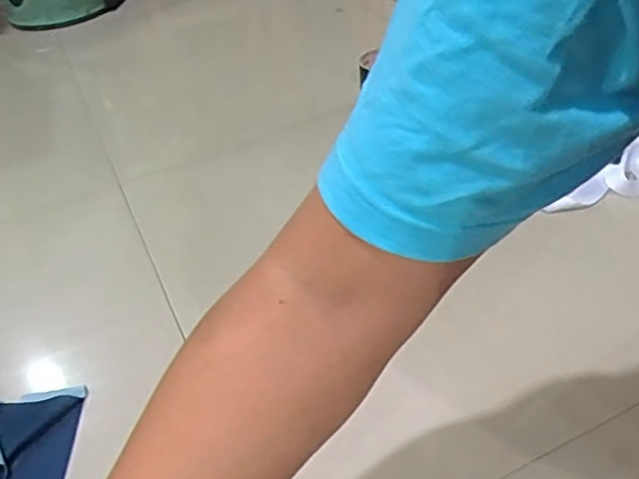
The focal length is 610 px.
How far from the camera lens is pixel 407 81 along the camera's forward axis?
0.233m

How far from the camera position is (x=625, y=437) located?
489 millimetres

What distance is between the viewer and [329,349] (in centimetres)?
29.8

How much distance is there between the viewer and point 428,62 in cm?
22.5

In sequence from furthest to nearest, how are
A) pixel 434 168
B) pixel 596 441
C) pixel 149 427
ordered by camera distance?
pixel 596 441 → pixel 149 427 → pixel 434 168

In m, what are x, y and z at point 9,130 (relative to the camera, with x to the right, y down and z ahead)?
(-0.551, -0.194, 1.075)

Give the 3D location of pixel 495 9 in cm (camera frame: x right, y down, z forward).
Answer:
(5.8, -7.7, 20.6)

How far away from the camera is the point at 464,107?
0.223 m

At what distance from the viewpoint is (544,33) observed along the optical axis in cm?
20.3

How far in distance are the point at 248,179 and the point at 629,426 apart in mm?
527

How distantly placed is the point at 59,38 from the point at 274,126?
60.2 cm

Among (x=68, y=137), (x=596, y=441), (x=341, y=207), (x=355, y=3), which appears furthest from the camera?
(x=355, y=3)

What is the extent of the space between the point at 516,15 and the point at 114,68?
1104mm

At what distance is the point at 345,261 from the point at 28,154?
3.193ft

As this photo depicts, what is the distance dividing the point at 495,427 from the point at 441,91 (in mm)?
362

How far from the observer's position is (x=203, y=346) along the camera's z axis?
0.298m

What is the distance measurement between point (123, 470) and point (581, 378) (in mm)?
400

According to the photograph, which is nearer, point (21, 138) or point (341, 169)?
point (341, 169)

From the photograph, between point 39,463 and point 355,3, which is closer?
point 39,463

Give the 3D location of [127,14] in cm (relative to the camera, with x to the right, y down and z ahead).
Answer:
(-41.7, -48.9, 132.2)

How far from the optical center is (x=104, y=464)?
1.646ft

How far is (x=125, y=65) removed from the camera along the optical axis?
1.182 metres
